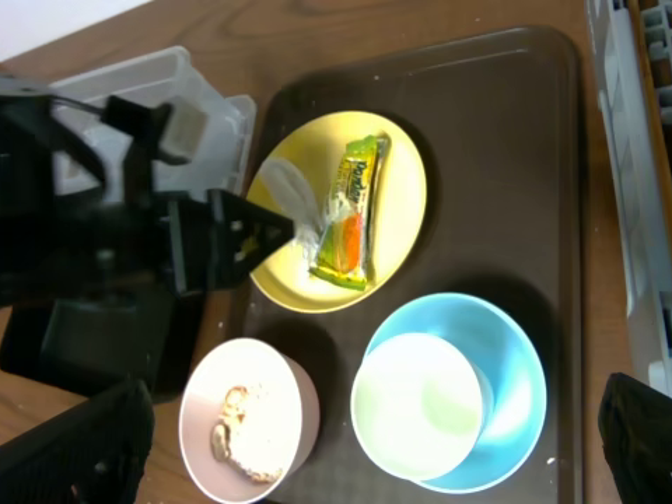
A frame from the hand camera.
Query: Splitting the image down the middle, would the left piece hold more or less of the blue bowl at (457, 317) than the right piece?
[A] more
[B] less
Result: B
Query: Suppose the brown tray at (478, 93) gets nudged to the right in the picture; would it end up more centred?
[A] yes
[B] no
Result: B
